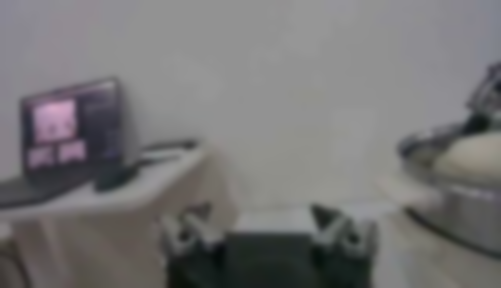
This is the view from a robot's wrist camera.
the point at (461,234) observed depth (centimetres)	26
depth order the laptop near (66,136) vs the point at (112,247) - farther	point at (112,247)
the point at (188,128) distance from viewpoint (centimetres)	75
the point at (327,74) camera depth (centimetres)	65
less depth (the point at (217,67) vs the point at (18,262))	point at (217,67)
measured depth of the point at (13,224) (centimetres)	74
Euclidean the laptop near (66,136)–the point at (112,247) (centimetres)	42
